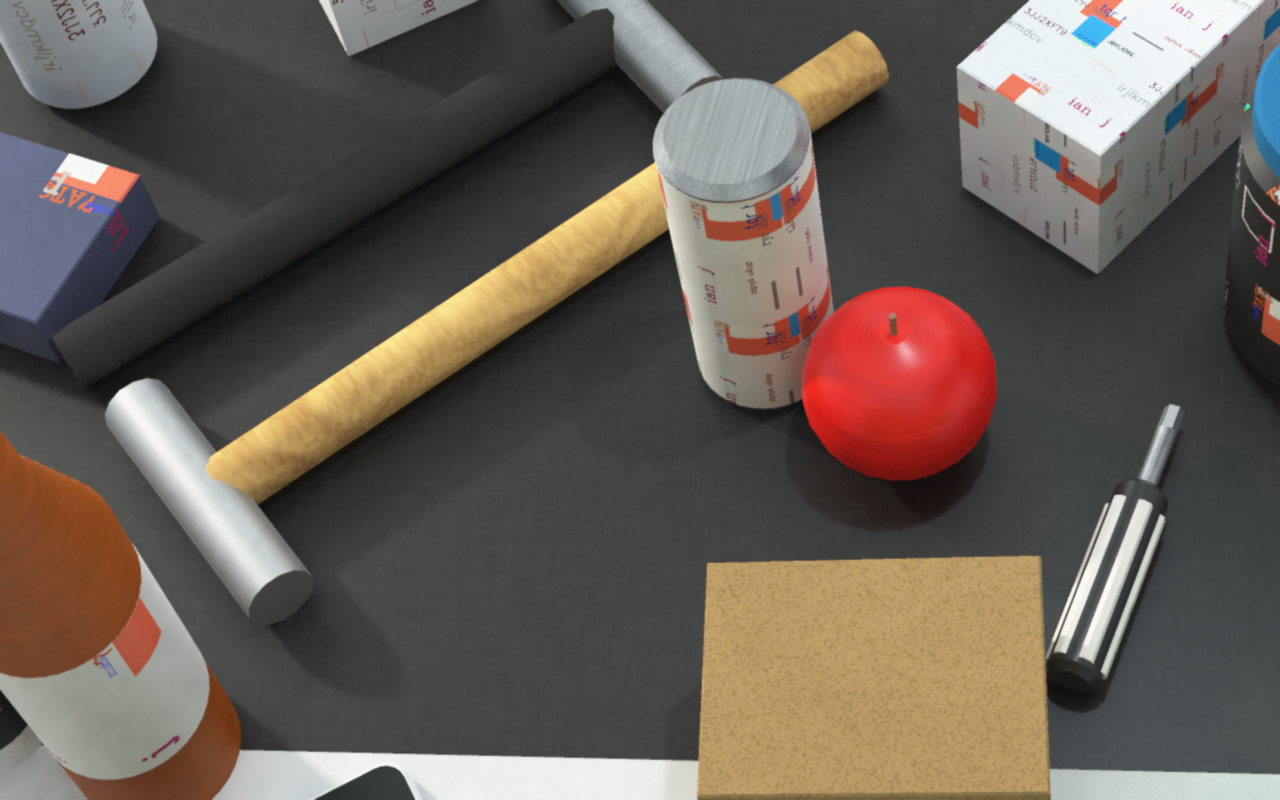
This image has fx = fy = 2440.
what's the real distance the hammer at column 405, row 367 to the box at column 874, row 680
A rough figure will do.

Approximately 0.24 m.

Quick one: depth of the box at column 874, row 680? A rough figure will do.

Close to 0.77 m.

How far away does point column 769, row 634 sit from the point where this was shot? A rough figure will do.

Approximately 0.79 m.

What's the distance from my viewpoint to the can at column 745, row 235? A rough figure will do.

About 0.82 m.

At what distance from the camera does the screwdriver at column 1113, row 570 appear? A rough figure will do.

Somewhere near 0.83 m.

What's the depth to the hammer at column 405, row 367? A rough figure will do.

I'd estimate 0.92 m.

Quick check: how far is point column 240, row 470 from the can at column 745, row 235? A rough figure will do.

Estimated: 0.22 m.

